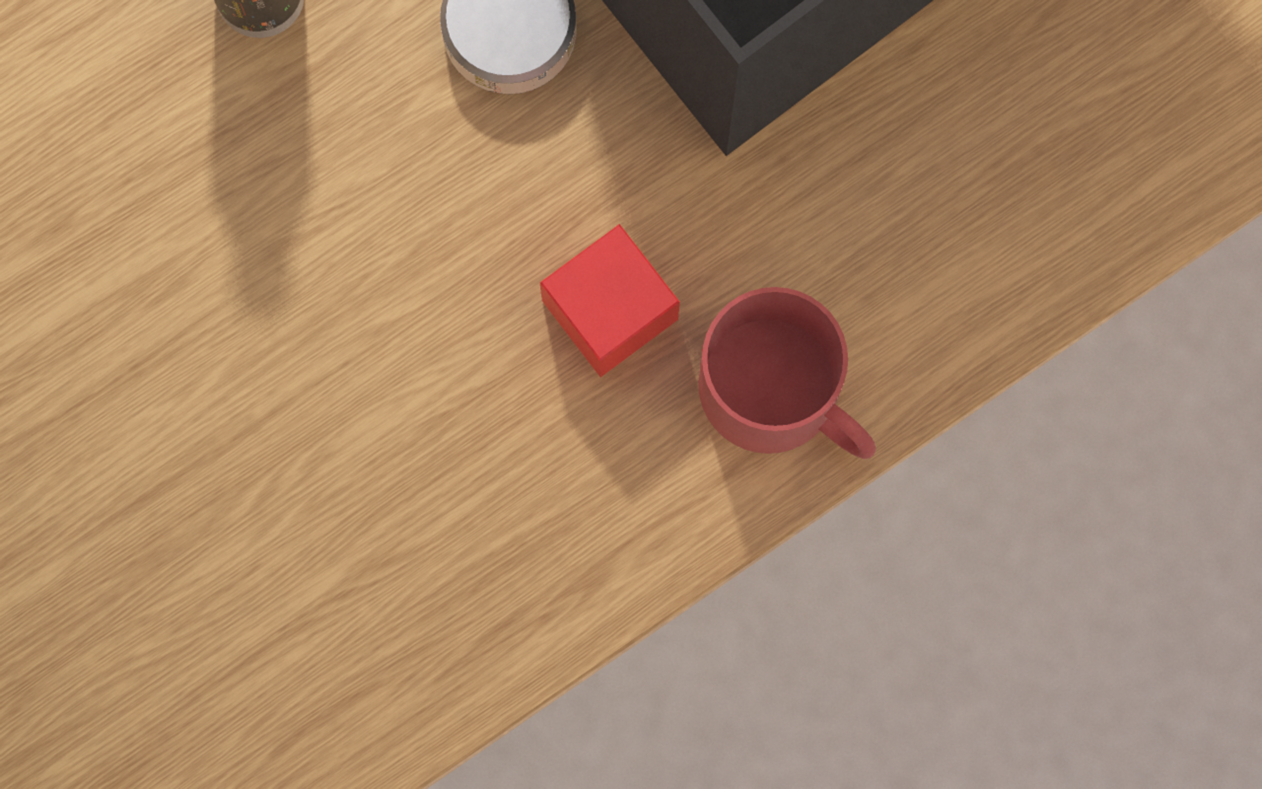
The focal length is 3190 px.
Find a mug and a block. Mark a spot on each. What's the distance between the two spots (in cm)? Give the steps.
Mug: pixel (778, 374), depth ~ 198.4 cm
Block: pixel (609, 300), depth ~ 193.3 cm
Difference in the image plane ~ 11.4 cm
Depth difference = 198.4 - 193.3 = 5.1 cm
Distance = sqrt(difference in the image plane**2 + depth difference**2) = sqrt(11.4**2 + 5.1**2) = 12.5 cm
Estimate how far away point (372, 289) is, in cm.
199.6
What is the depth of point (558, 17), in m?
1.989
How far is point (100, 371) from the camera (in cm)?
198.7
